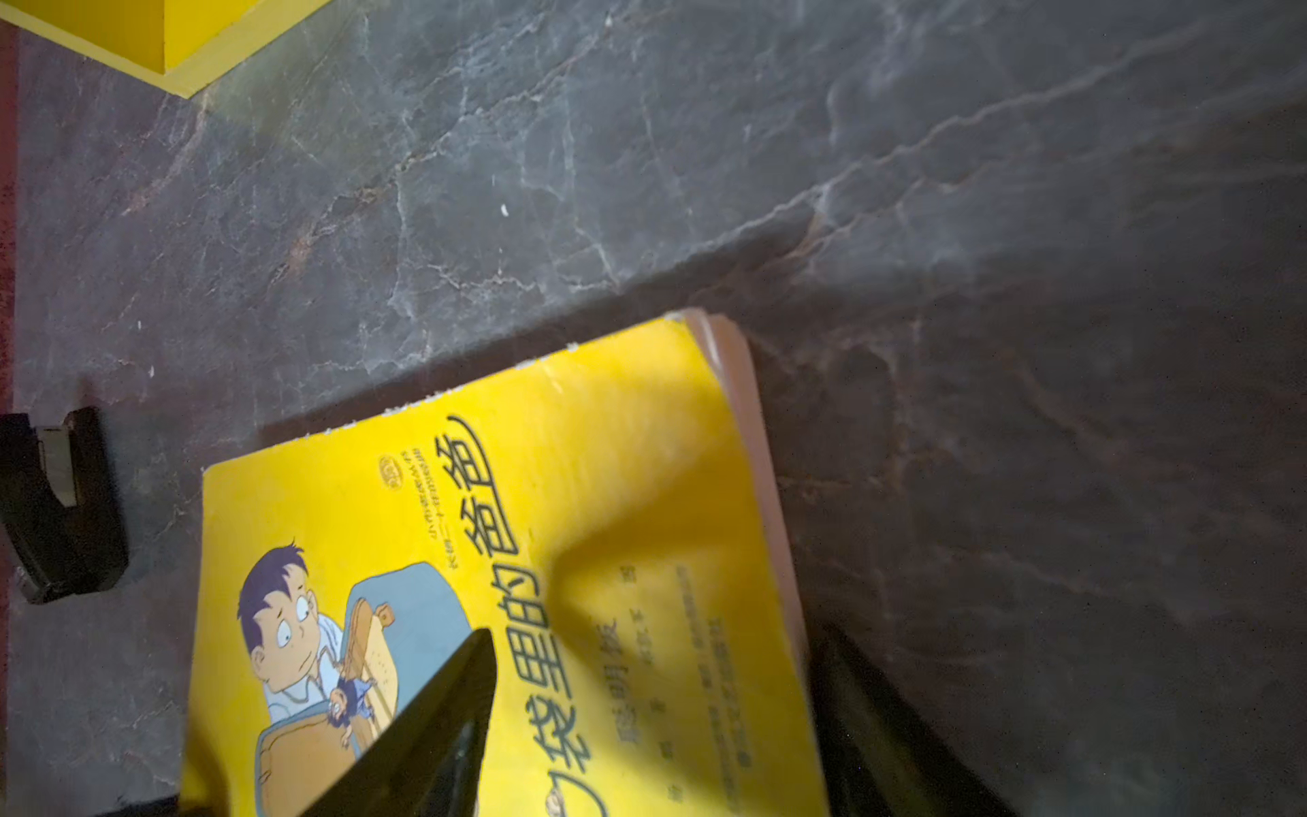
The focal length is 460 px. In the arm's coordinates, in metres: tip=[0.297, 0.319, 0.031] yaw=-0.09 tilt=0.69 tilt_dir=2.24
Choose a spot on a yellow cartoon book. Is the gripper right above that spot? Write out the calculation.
Yellow cartoon book: pixel (555, 506)
Spot straight below the gripper: (640, 658)
Error right in the image ≈ -0.020 m
Error up in the image ≈ 0.028 m
Image right, in the arm's axes = (cos(yaw), sin(yaw)) = (cos(-0.09), sin(-0.09)) = (0.996, -0.090)
Image up, in the arm's axes = (-sin(yaw), cos(yaw)) = (0.090, 0.996)
Move = error right × image right + error up × image up = -0.020 × (0.996, -0.090) + 0.028 × (0.090, 0.996) = (-0.017, 0.030) m
Target = tip + move = (0.297, 0.319) + (-0.017, 0.030) = (0.280, 0.349) m
Distance to move = √((-0.017)² + 0.030²) = 0.034 m
Lined up (within 0.02 m)? 0.034 ≥ 0.02, so no
